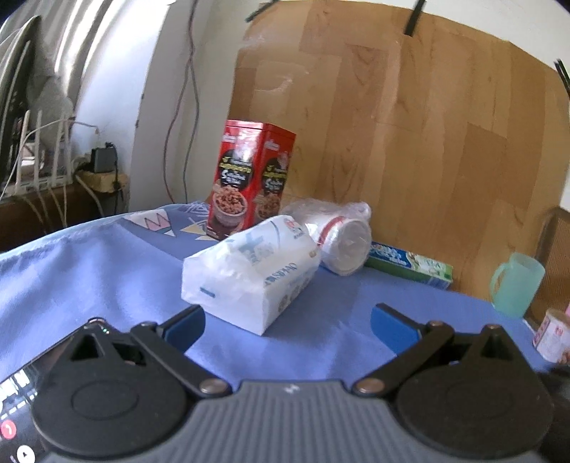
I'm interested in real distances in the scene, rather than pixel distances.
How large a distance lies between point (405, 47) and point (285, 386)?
0.569 m

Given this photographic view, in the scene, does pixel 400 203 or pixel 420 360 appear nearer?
pixel 420 360

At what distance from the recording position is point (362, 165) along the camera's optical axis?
1.559 feet

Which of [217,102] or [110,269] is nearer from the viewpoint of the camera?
[110,269]

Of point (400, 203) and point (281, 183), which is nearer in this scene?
point (281, 183)

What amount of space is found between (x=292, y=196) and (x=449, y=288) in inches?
14.03

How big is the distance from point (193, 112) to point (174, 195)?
0.712ft

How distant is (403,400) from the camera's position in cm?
5.1

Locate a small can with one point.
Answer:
(550, 338)

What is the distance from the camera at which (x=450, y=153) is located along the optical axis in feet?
1.332

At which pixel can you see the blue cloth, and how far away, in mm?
(89, 278), 211 mm

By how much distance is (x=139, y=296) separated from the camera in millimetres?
214

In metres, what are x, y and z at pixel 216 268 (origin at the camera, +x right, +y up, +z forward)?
(-0.058, -0.018, 0.202)

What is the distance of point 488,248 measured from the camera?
416mm

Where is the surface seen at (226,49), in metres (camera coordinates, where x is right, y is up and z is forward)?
(-0.155, 0.464, 0.491)

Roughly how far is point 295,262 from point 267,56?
469 millimetres

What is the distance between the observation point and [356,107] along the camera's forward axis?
44.7 centimetres

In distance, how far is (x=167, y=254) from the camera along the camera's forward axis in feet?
0.993

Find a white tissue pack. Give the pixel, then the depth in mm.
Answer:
(249,270), 205 mm

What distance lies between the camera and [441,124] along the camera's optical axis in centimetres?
39.7
